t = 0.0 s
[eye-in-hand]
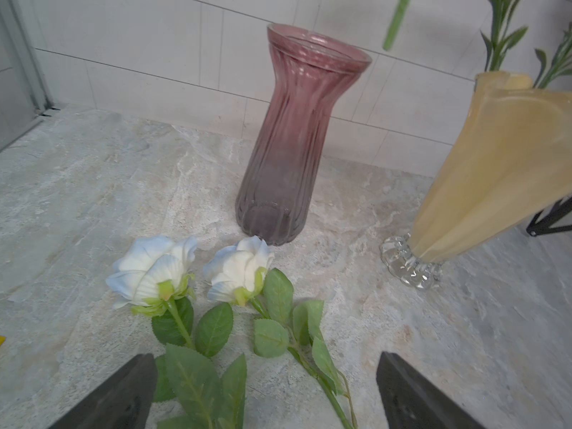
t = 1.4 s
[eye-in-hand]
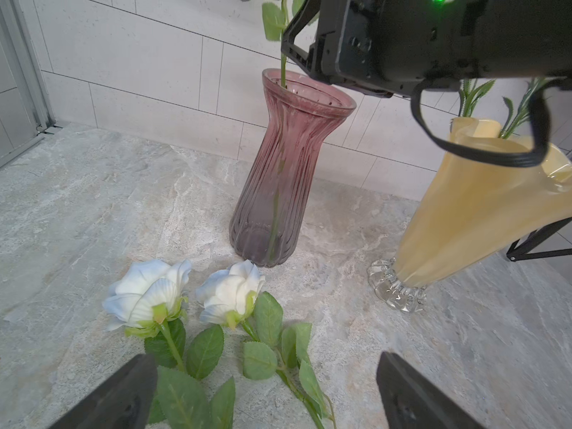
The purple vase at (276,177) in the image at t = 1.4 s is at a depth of 28 cm.
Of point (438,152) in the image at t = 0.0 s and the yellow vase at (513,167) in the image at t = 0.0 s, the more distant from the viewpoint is point (438,152) in the image at t = 0.0 s.
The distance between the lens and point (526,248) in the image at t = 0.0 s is 49 cm.
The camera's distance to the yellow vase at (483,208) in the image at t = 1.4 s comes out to 25 cm.
